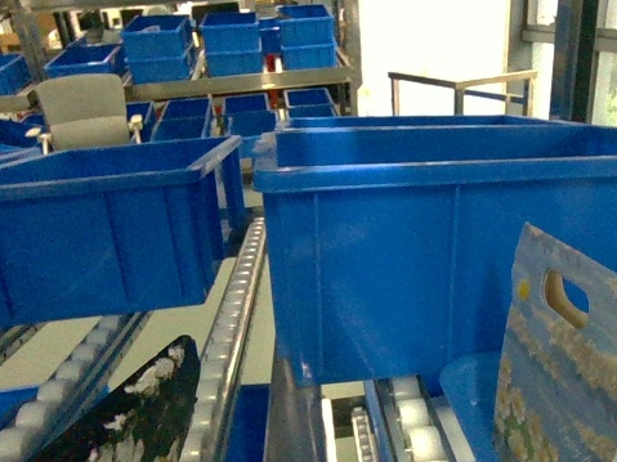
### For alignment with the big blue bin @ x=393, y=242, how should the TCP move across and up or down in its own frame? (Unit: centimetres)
right by 1.1 cm / down by 12.5 cm

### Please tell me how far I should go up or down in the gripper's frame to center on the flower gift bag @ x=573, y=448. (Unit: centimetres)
down by 14.2 cm

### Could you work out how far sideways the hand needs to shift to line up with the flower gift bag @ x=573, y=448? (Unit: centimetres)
right by 8.9 cm

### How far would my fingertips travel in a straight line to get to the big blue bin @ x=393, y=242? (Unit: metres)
0.274 m

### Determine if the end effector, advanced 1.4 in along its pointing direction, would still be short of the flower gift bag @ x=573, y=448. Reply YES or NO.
YES

